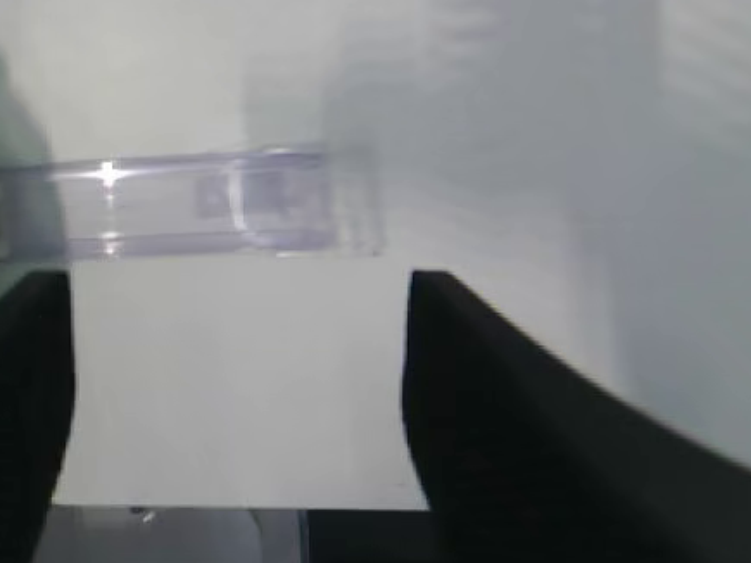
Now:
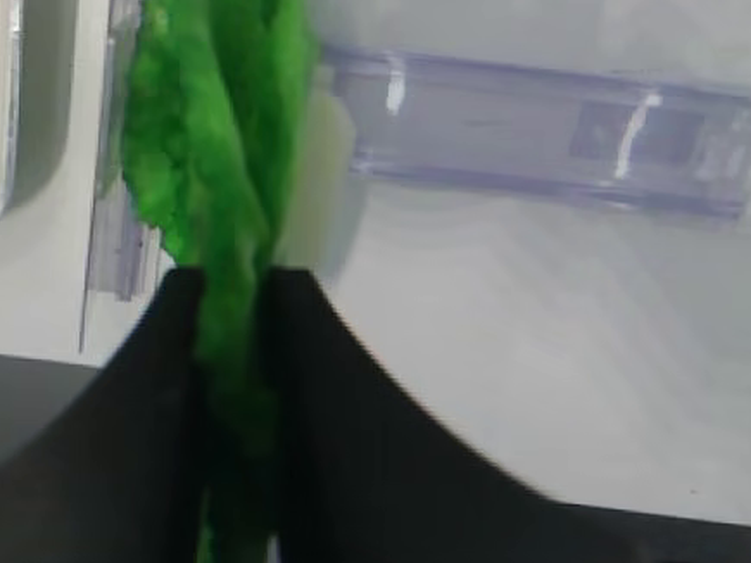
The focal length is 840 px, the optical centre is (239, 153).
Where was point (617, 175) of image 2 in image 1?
[237, 227]
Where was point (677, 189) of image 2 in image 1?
[284, 231]
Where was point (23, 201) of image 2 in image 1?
out of view
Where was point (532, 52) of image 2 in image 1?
[144, 147]
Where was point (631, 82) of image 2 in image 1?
[221, 157]
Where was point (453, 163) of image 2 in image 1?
[113, 237]
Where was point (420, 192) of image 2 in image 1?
[96, 263]
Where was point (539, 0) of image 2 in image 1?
[137, 110]
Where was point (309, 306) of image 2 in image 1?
on the gripper
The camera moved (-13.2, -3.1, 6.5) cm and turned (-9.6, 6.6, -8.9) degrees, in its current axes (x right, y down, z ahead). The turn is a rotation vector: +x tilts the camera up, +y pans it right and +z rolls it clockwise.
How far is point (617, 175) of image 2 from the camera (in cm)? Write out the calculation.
Same point in image 1: (237, 227)
Lens distortion: small
Corrected for the turn = (237, 227) rotated by (9.6, -6.6, 8.9) degrees = (139, 78)
Parallax in x = 139 − 617 = -478 px
Pixels from centre = 139 − 239 = -100 px
Depth = (focal length × move right − pixels from centre × move ahead) ÷ parallax = (840 × (-13.2) − (-100) × 6.5) ÷ (-478) = (-11088 − (-650)) ÷ (-478) = -10438 ÷ (-478) = 21.8 cm
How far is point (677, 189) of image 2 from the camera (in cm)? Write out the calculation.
Same point in image 1: (284, 231)
Lens distortion: small
Corrected for the turn = (284, 231) rotated by (9.6, -6.6, 8.9) degrees = (186, 89)
Parallax in x = 186 − 677 = -491 px
Pixels from centre = 186 − 239 = -53 px
Depth = (focal length × move right − pixels from centre × move ahead) ÷ parallax = (840 × (-13.2) − (-53) × 6.5) ÷ (-491) = (-11088 − (-344.5)) ÷ (-491) = -10743.5 ÷ (-491) = 21.9 cm
